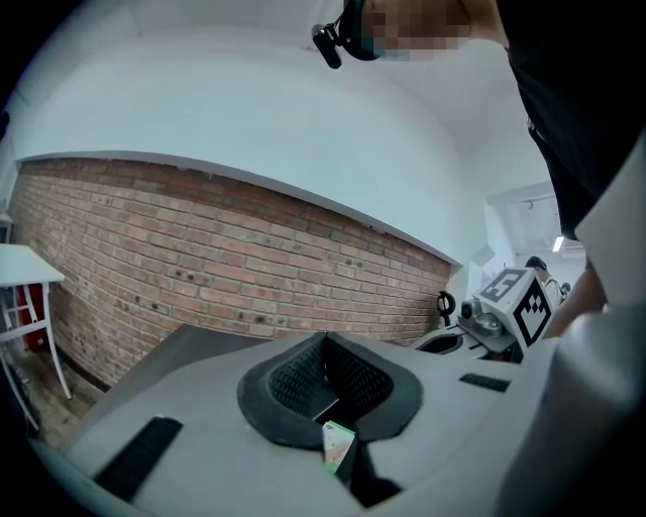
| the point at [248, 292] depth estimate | 0.61 meters. |
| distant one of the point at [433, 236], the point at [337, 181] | The point at [433, 236]. |
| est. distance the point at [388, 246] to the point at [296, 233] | 0.55 meters. |
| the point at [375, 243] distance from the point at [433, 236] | 0.42 meters. |
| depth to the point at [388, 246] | 0.88 meters. |
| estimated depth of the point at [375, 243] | 0.85 meters. |
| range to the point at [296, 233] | 0.69 meters. |
